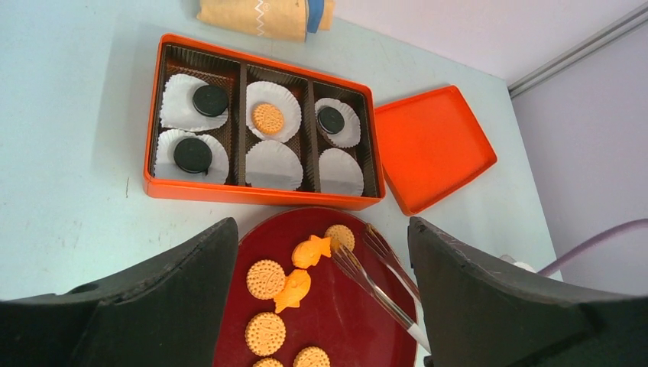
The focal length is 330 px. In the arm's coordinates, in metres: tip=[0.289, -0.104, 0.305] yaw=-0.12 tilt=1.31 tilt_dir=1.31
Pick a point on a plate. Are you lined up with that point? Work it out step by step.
Plate: at (341, 323)
Going straight down, the gripper lands at: (210, 284)
Gap right in the picture: about 0.178 m
Gap up in the picture: about -0.043 m
Picture right, in the arm's axes = (cos(yaw), sin(yaw)) = (cos(-0.12), sin(-0.12)) = (0.993, -0.120)
Picture up, in the arm's axes = (-sin(yaw), cos(yaw)) = (0.120, 0.993)
Move = gap right * picture right + gap up * picture up = 0.178 * (0.993, -0.120) + (-0.043) * (0.120, 0.993) = (0.172, -0.064) m
Goal = tip + move = (0.289, -0.104) + (0.172, -0.064) = (0.461, -0.168) m
Length of the move = sqrt(0.172^2 + (-0.064)^2) = 0.184 m
Lined up (within 0.02 m)? 0.184 >= 0.02, so no
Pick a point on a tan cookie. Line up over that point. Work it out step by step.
Tan cookie: at (266, 328)
Going straight down, the gripper lands at: (210, 284)
Gap right in the picture: about 0.068 m
Gap up in the picture: about -0.048 m
Picture right, in the arm's axes = (cos(yaw), sin(yaw)) = (cos(-0.12), sin(-0.12)) = (0.993, -0.120)
Picture up, in the arm's axes = (-sin(yaw), cos(yaw)) = (0.120, 0.993)
Move = gap right * picture right + gap up * picture up = 0.068 * (0.993, -0.120) + (-0.048) * (0.120, 0.993) = (0.062, -0.056) m
Goal = tip + move = (0.289, -0.104) + (0.062, -0.056) = (0.351, -0.160) m
Length of the move = sqrt(0.062^2 + (-0.056)^2) = 0.084 m
Lined up before moving (within 0.02 m)? 0.084 >= 0.02, so no
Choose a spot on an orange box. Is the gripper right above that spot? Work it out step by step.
Orange box: at (228, 68)
Going straight down, the gripper lands at: (210, 284)
Gap right in the picture: about -0.018 m, ignoring height (the point only appears right of the landing spot because of the viewpoint)
Gap up in the picture: about 0.294 m
Picture right, in the arm's axes = (cos(yaw), sin(yaw)) = (cos(-0.12), sin(-0.12)) = (0.993, -0.120)
Picture up, in the arm's axes = (-sin(yaw), cos(yaw)) = (0.120, 0.993)
Move = gap right * picture right + gap up * picture up = -0.018 * (0.993, -0.120) + 0.294 * (0.120, 0.993) = (0.017, 0.294) m
Goal = tip + move = (0.289, -0.104) + (0.017, 0.294) = (0.306, 0.190) m
Length of the move = sqrt(0.017^2 + 0.294^2) = 0.294 m
Lined up (within 0.02 m)? 0.294 >= 0.02, so no
